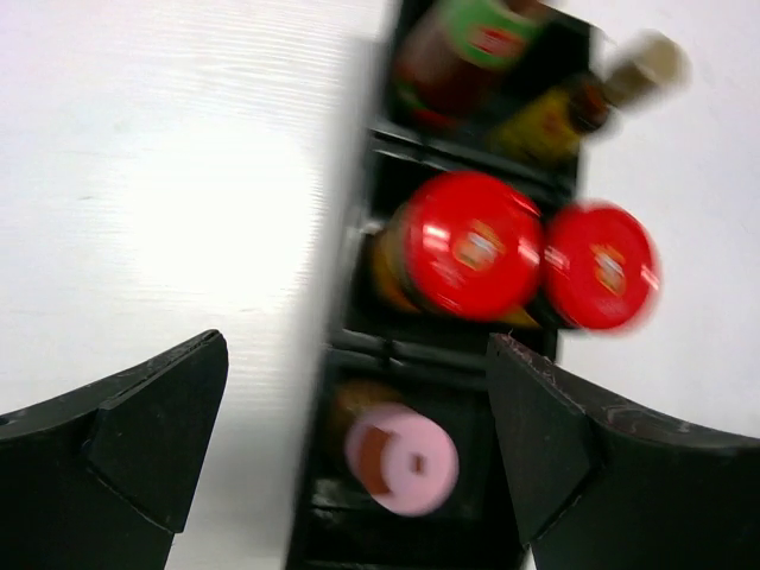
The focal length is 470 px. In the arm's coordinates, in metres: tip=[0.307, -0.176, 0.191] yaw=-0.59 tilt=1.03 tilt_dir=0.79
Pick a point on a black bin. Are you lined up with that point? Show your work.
Black bin: at (350, 272)
Going straight down, the gripper lands at: (286, 341)
Gap right in the picture ≈ 0.024 m
Gap up in the picture ≈ 0.038 m
Picture right, in the arm's axes = (cos(yaw), sin(yaw)) = (cos(-0.59), sin(-0.59)) = (0.831, -0.556)
Picture up, in the arm's axes = (-sin(yaw), cos(yaw)) = (0.556, 0.831)
Move = gap right × picture right + gap up × picture up = 0.024 × (0.831, -0.556) + 0.038 × (0.556, 0.831) = (0.041, 0.018) m
New position = tip + move = (0.307, -0.176) + (0.041, 0.018) = (0.348, -0.158) m
Length of the move = √(0.041² + 0.018²) = 0.045 m
Lined up (within 0.02 m)? 0.045 ≥ 0.02, so no
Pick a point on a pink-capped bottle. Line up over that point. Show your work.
Pink-capped bottle: at (399, 457)
Going straight down, the gripper lands at: (286, 341)
Gap right in the picture ≈ 0.042 m
Gap up in the picture ≈ -0.055 m
Picture right, in the arm's axes = (cos(yaw), sin(yaw)) = (cos(-0.59), sin(-0.59)) = (0.831, -0.556)
Picture up, in the arm's axes = (-sin(yaw), cos(yaw)) = (0.556, 0.831)
Move = gap right × picture right + gap up × picture up = 0.042 × (0.831, -0.556) + (-0.055) × (0.556, 0.831) = (0.004, -0.069) m
New position = tip + move = (0.307, -0.176) + (0.004, -0.069) = (0.311, -0.245) m
Length of the move = √(0.004² + (-0.069)²) = 0.069 m
Lined up already (within 0.02 m)? 0.069 ≥ 0.02, so no
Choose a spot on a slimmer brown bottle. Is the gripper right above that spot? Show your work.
Slimmer brown bottle: at (589, 106)
Going straight down, the gripper lands at: (286, 341)
Gap right in the picture ≈ 0.147 m
Gap up in the picture ≈ 0.129 m
Picture right, in the arm's axes = (cos(yaw), sin(yaw)) = (cos(-0.59), sin(-0.59)) = (0.831, -0.556)
Picture up, in the arm's axes = (-sin(yaw), cos(yaw)) = (0.556, 0.831)
Move = gap right × picture right + gap up × picture up = 0.147 × (0.831, -0.556) + 0.129 × (0.556, 0.831) = (0.194, 0.025) m
New position = tip + move = (0.307, -0.176) + (0.194, 0.025) = (0.501, -0.151) m
Length of the move = √(0.194² + 0.025²) = 0.196 m
Lined up (within 0.02 m)? 0.196 ≥ 0.02, so no
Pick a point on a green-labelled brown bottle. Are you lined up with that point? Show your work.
Green-labelled brown bottle: at (464, 48)
Going straight down, the gripper lands at: (286, 341)
Gap right in the picture ≈ 0.062 m
Gap up in the picture ≈ 0.136 m
Picture right, in the arm's axes = (cos(yaw), sin(yaw)) = (cos(-0.59), sin(-0.59)) = (0.831, -0.556)
Picture up, in the arm's axes = (-sin(yaw), cos(yaw)) = (0.556, 0.831)
Move = gap right × picture right + gap up × picture up = 0.062 × (0.831, -0.556) + 0.136 × (0.556, 0.831) = (0.127, 0.079) m
New position = tip + move = (0.307, -0.176) + (0.127, 0.079) = (0.434, -0.097) m
Length of the move = √(0.127² + 0.079²) = 0.150 m
Lined up (within 0.02 m)? 0.150 ≥ 0.02, so no
